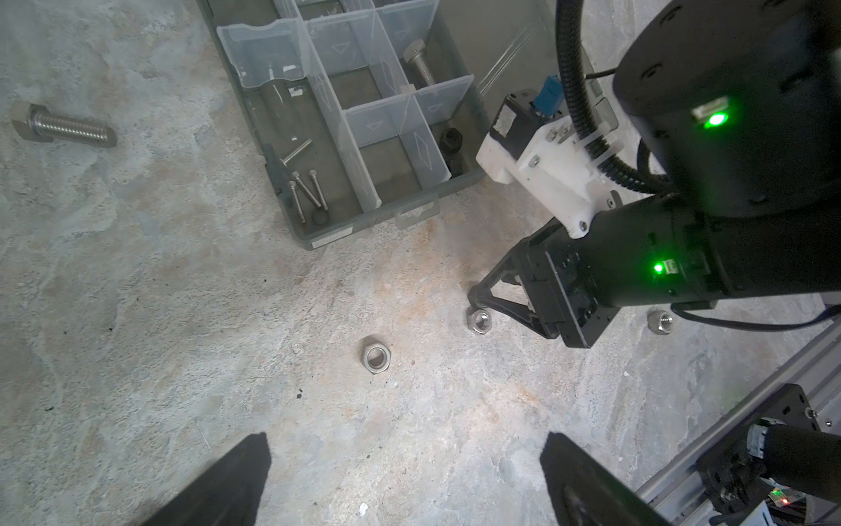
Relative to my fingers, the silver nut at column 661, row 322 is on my right.
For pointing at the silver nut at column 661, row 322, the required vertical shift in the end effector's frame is down.
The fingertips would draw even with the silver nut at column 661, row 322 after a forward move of 223 mm.
